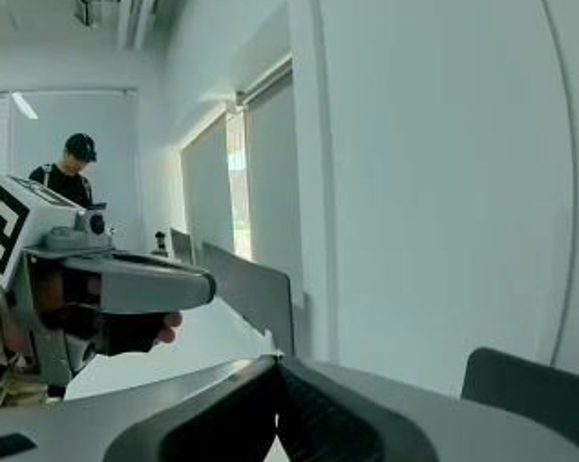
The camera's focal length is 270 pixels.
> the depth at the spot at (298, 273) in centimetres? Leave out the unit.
109.5
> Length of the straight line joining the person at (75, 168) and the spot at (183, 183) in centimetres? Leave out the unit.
105.6
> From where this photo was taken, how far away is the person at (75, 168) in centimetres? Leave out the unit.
146.3
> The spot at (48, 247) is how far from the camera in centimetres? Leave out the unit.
16.2
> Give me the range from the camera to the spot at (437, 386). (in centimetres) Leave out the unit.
45.3
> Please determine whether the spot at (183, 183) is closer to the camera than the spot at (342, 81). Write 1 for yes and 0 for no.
0
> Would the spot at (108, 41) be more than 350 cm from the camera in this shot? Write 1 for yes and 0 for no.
0
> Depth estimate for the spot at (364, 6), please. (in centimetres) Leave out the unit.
48.4
